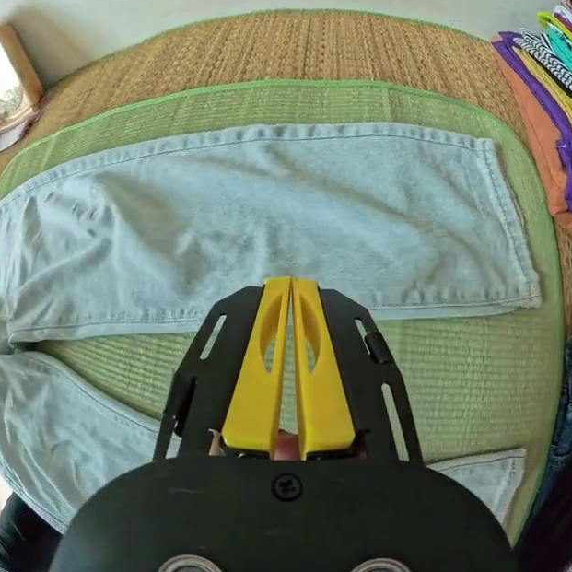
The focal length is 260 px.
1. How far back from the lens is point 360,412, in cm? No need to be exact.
6 centimeters.
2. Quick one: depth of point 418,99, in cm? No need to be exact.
21 centimeters.
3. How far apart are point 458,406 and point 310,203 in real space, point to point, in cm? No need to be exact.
20 centimeters.
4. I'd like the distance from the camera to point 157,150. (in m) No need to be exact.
0.23 meters.
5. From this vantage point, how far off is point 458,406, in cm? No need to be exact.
15 centimeters.
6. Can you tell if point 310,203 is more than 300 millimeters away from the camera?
No.
